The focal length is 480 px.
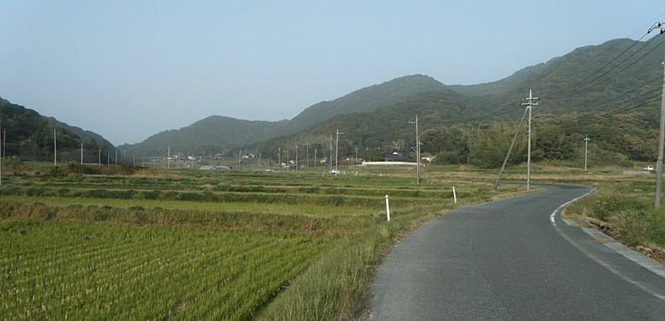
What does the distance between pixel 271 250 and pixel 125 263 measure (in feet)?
11.8

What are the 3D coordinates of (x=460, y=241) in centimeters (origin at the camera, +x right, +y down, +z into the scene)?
(294, 187, 1110)

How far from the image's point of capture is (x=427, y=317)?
514 cm

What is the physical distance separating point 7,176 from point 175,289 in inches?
2085

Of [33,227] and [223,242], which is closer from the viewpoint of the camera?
[223,242]

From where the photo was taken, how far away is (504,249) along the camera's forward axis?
9930 millimetres

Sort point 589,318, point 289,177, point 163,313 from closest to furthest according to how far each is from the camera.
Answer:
point 589,318 → point 163,313 → point 289,177

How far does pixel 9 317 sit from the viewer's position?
6.66 metres

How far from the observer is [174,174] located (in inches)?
2734

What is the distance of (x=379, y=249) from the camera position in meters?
9.80

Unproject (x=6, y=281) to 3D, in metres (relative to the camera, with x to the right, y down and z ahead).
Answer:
(-6.04, 2.24, 8.92)

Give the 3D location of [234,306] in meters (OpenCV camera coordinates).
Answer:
(-1.41, 2.11, 6.96)

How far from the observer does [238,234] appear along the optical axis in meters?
16.6

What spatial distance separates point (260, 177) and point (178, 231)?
156 ft

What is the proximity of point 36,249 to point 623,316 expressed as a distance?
12967 millimetres

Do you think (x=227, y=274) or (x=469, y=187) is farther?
(x=469, y=187)

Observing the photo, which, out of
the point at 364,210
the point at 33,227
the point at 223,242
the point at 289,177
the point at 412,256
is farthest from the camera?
the point at 289,177

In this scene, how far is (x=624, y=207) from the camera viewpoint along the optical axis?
20.3 m

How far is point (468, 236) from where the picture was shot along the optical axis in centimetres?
1198

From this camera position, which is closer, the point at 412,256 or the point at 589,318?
the point at 589,318

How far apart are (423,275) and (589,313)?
248 cm

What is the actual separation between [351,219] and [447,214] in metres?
3.87

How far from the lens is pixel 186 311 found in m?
6.69
